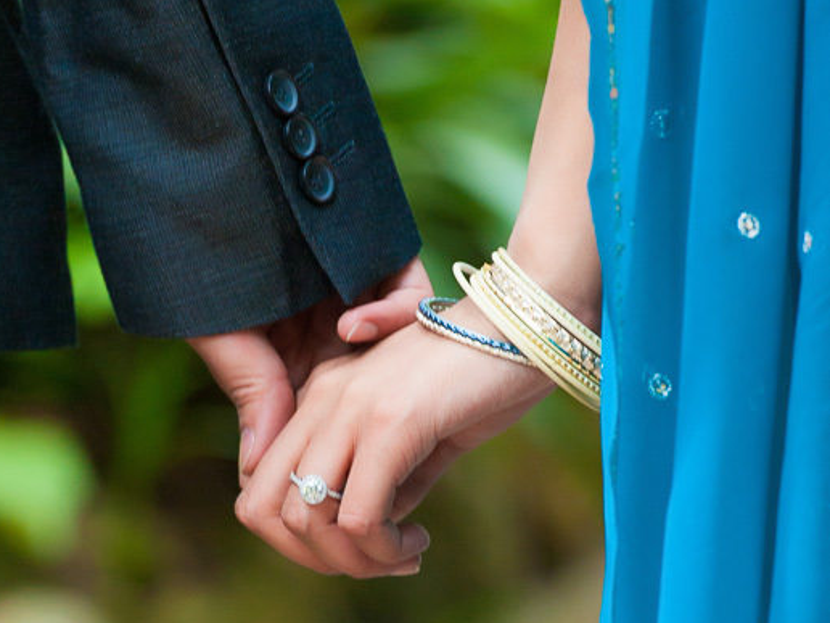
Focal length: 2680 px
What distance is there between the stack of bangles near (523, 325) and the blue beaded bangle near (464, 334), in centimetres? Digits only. 2.5
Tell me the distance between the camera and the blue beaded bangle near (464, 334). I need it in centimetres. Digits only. 94.9
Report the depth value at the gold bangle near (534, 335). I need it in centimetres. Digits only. 93.3
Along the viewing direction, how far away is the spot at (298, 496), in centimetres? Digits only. 97.0
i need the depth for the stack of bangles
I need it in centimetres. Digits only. 93.4
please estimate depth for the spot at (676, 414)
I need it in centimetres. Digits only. 87.8
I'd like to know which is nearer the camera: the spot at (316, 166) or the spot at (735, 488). spot at (735, 488)
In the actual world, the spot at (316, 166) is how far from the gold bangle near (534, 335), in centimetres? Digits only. 11.8
